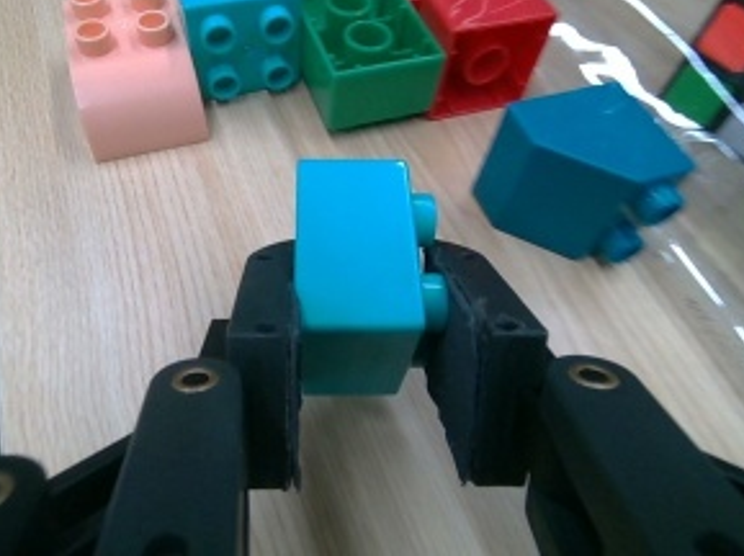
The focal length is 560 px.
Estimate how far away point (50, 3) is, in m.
0.191
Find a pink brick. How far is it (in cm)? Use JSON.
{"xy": [132, 68], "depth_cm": 14.8}
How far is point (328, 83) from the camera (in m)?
0.146
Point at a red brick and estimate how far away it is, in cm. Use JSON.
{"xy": [472, 21], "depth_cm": 14.3}
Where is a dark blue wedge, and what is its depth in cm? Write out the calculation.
Location: (580, 168)
Opposite edges: (497, 130), (679, 208)
Span in the image = √((679 − 497)² + (208 − 130)²) = 198 px
Physical span ≈ 4.2 cm
Depth = focal length × physical span ÷ span in the image = 560 × 4.2 ÷ 198 = 11.9 cm
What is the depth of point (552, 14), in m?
0.146
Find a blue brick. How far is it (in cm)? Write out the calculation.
Location: (245, 21)
Opposite edges: (189, 36), (300, 15)
Span in the image = √((300 − 189)² + (36 − 15)²) = 113 px
Physical span ≈ 3.0 cm
Depth = focal length × physical span ÷ span in the image = 560 × 3.0 ÷ 113 = 14.9 cm
